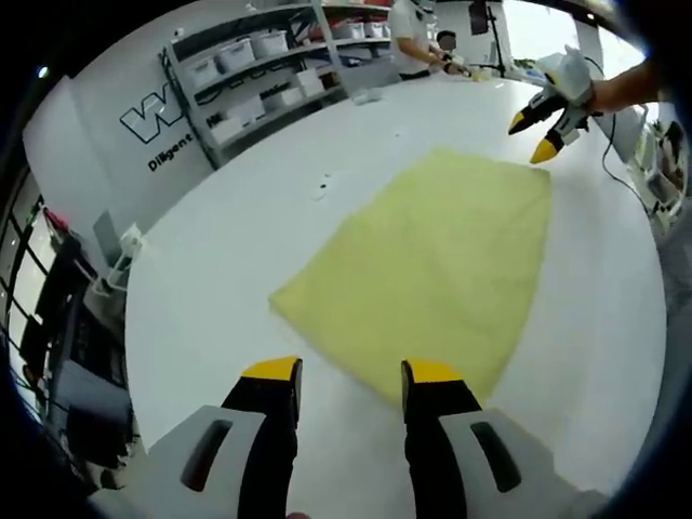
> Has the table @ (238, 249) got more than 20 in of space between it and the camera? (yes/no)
No
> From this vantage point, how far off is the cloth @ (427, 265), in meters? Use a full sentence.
From where the picture was taken, the cloth @ (427, 265) is about 0.209 m away.
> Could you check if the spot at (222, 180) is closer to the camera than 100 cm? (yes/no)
Yes
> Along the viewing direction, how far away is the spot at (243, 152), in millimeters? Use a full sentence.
In camera coordinates, the spot at (243, 152) has a depth of 736 mm.
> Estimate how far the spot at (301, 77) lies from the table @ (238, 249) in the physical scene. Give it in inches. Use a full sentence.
distance from the table @ (238, 249) to the spot at (301, 77) is roughly 90.5 in
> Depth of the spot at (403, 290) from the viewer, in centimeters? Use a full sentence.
The estimated depth of the spot at (403, 290) from the camera is 19.9 cm.
